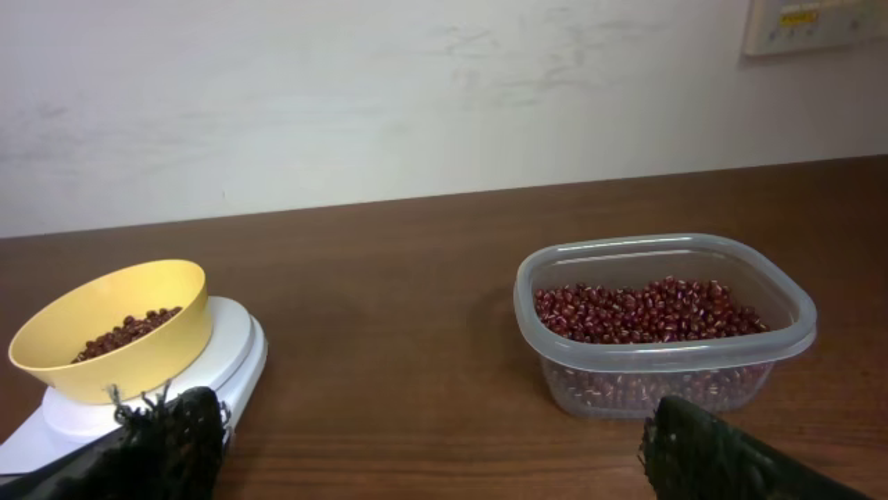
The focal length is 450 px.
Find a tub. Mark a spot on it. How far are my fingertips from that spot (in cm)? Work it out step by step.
Where the fingertips would meet: pixel (439, 414), depth ≈ 9.5 cm
Tub: pixel (652, 249), depth ≈ 32.2 cm
Ahead = object depth − fingertip depth = 32.2 − 9.5 = 22.7 cm
Right of the fingertips ≈ 15.3 cm
Down from the fingertips ≈ -3.5 cm
Straight-line distance = √(ahead² + right² + down²) = √(22.7² + 15.3² + (-3.5)²) = 27.6 cm
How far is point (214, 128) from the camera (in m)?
0.594
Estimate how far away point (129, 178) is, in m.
0.635
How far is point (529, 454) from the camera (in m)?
0.271
